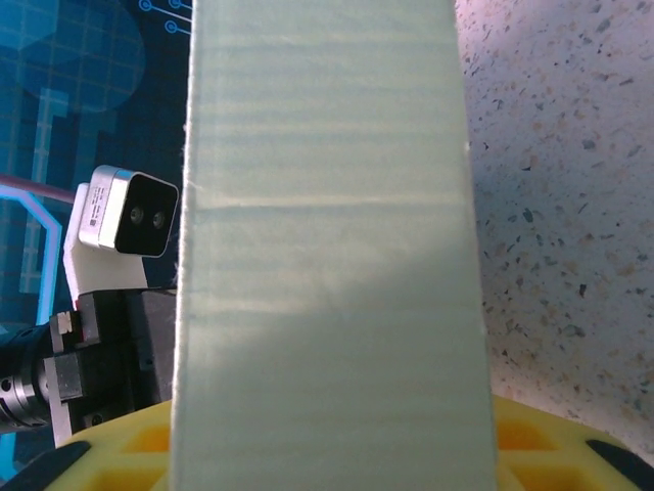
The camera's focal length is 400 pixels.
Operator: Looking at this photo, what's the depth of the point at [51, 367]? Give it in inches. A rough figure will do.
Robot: 7
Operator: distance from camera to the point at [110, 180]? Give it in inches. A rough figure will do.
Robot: 8
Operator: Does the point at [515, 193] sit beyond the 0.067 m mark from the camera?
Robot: yes
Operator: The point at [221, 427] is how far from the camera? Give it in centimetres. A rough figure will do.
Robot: 5
